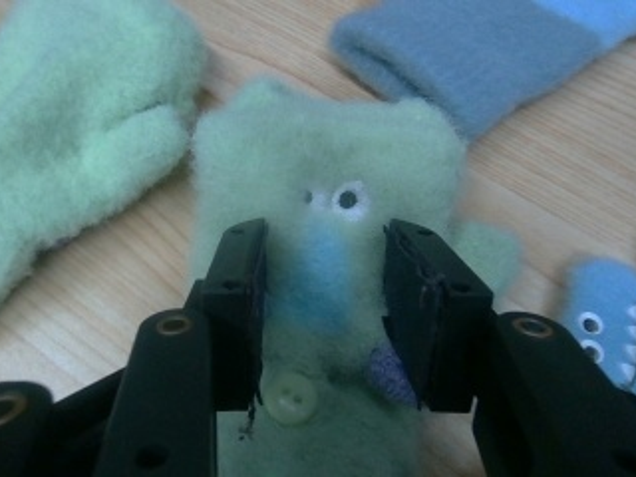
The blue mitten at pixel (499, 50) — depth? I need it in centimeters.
~13.3cm
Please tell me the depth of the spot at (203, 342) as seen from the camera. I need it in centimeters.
~6.1cm
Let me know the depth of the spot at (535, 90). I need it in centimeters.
~13.4cm
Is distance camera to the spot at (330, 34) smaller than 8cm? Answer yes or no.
no
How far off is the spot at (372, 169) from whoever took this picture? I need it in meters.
~0.108m
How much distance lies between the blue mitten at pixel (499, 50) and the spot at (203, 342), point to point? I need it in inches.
~4.9in
